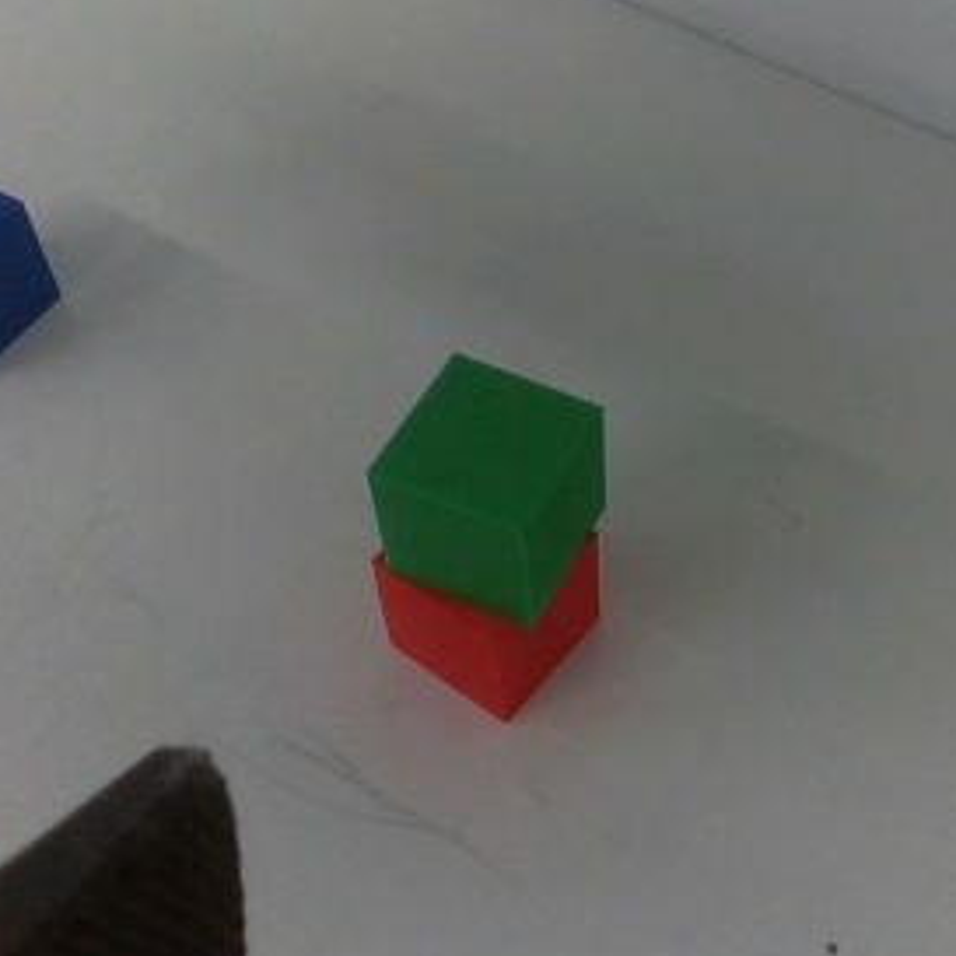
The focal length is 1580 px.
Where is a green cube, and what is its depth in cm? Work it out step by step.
Location: (488, 488)
Opposite edges: (385, 445), (594, 528)
Size in the image = √((594 - 385)² + (528 - 445)²) = 225 px
Actual size ≈ 6.7 cm
Distance = focal length · actual size / size in the image = 1580 · 6.7 / 225 = 47.0 cm
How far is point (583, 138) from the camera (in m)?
0.680
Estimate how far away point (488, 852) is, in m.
0.477
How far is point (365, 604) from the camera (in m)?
0.531
